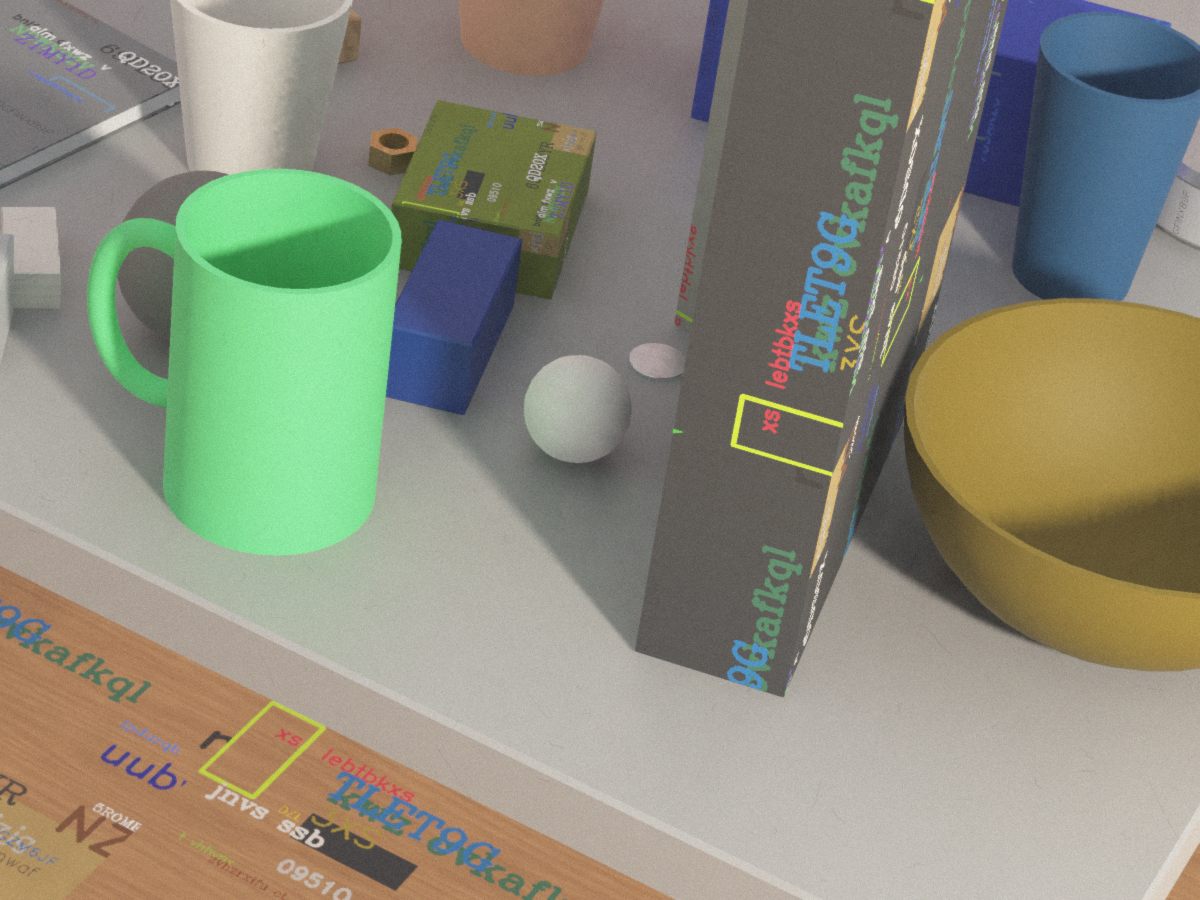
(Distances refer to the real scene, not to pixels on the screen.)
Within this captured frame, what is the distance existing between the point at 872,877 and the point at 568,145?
39.1cm

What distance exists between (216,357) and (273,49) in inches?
8.36

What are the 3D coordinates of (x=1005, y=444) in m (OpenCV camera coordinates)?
(0.151, -0.002, 1.139)

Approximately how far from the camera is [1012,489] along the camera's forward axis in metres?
1.137

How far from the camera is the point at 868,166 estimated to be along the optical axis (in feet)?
3.012

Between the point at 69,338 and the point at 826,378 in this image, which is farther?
the point at 69,338

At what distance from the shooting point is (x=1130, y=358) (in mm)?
1146

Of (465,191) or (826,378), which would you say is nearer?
(826,378)

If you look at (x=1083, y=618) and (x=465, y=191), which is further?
(x=465, y=191)

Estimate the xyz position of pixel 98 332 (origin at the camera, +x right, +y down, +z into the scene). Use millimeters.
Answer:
(-178, -42, 1083)

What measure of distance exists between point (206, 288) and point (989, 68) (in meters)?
0.298

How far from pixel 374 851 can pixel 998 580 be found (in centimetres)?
105.7

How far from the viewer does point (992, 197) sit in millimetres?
1319

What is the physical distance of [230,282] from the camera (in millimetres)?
1005

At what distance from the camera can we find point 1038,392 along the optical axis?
3.754 ft

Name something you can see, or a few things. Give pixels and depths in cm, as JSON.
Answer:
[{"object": "ball", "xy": [577, 409], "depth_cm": 110.8}, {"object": "block", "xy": [34, 256], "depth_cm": 116.8}]

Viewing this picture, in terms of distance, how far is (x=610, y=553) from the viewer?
1095 millimetres

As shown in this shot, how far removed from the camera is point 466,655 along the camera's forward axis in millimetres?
1042
